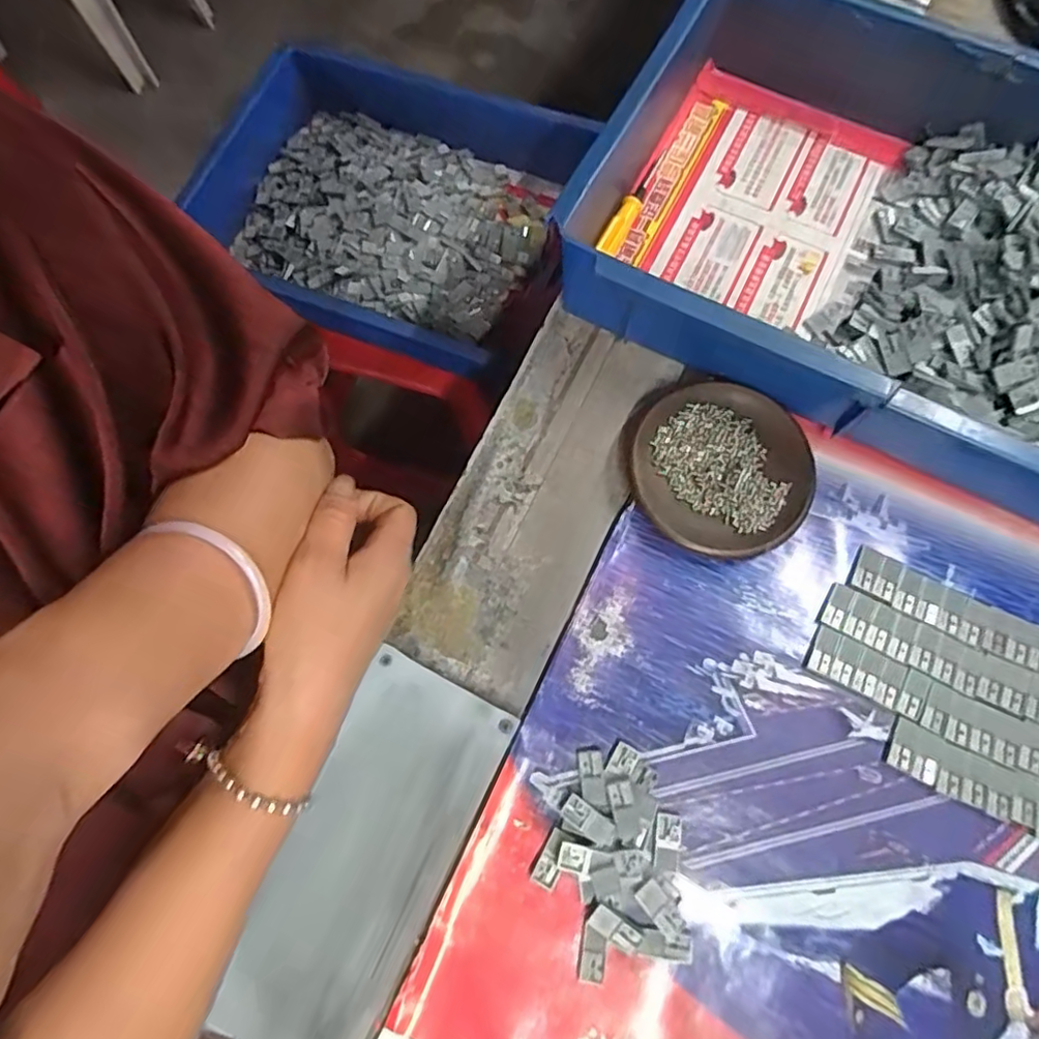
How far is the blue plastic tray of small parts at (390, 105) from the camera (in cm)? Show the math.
Opposite edges: (257, 76), (563, 183)
Physical size ≈ 32.8 cm
Size in pixels = √((563 - 257)² + (183 - 76)²) = 324 px
Focal length ≈ 620 px
Distance from the camera = focal length · physical size / size in pixels = 620 · 32.8 / 324 = 62.8 cm
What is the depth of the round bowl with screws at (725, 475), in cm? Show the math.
Opposite edges: (628, 469), (816, 469)
Physical size ≈ 11.9 cm
Size in pixels = 816 - 628 = 188 px
Distance from the camera = focal length · physical size / size in pixels = 620 · 11.9 / 188 = 39.2 cm
